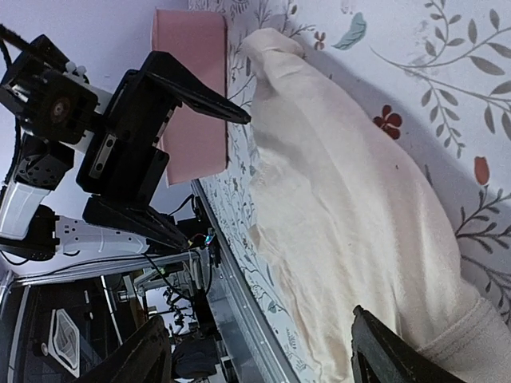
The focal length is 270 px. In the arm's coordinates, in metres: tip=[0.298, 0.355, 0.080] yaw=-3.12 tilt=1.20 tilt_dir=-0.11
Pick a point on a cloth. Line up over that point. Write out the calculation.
Cloth: pixel (352, 230)
Going straight down, the gripper lands at: (379, 284)
Gap right in the image ~ -0.025 m
Gap up in the image ~ 0.018 m
Image right, in the arm's axes = (cos(yaw), sin(yaw)) = (cos(-3.12), sin(-3.12)) = (-1.000, -0.022)
Image up, in the arm's axes = (-sin(yaw), cos(yaw)) = (0.022, -1.000)
Move = gap right * image right + gap up * image up = -0.025 * (-1.000, -0.022) + 0.018 * (0.022, -1.000) = (0.025, -0.017) m
New position = tip + move = (0.298, 0.355) + (0.025, -0.017) = (0.323, 0.338) m
Distance to move = sqrt(0.025**2 + (-0.017)**2) = 0.030 m
Lined up already (within 0.02 m)? 0.030 >= 0.02, so no
